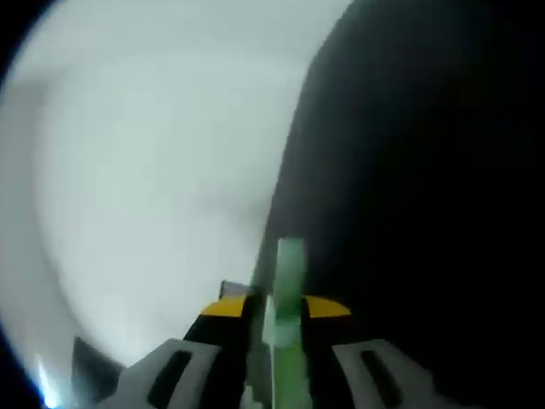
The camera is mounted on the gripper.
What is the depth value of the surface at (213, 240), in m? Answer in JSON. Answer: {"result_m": 0.665}
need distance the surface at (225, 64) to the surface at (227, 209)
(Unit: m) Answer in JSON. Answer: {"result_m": 0.493}
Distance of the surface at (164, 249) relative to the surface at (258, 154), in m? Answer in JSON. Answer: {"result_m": 0.511}
